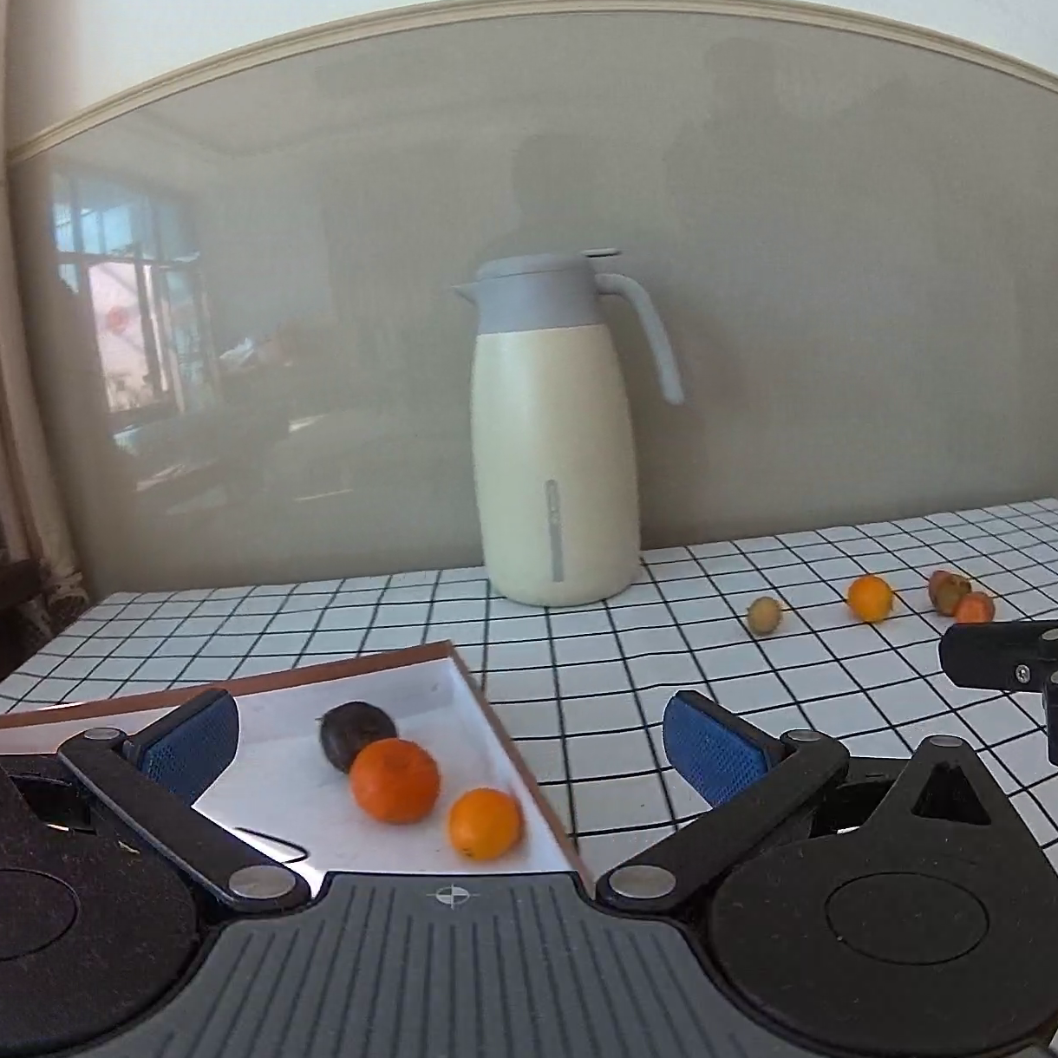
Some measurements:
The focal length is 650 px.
Would the claim 'the dark fruit at (349, 728) sits to the left of the cream thermal jug from the camera's view' be a mistake? Format: JSON
=> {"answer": "no"}
Someone named the side of the cream thermal jug that the dark fruit at (349, 728) is on and got it wrong. Which side did they name, right or left? Format: JSON
=> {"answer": "right"}
Assuming they are the same real size, which would fill more of this camera's frame, the orange at (393, 775) or the cream thermal jug? Format: JSON
=> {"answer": "the orange"}
To swap the orange at (393, 775) and the small round tan fruit at (764, 615), which way should someone at the camera slide the small round tan fruit at (764, 615), left or right? Format: JSON
=> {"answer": "left"}
Were both items moved onto the same ray from the camera without changing their distances, which would be the occluded one, the orange at (393, 775) or the cream thermal jug? Format: JSON
=> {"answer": "the cream thermal jug"}
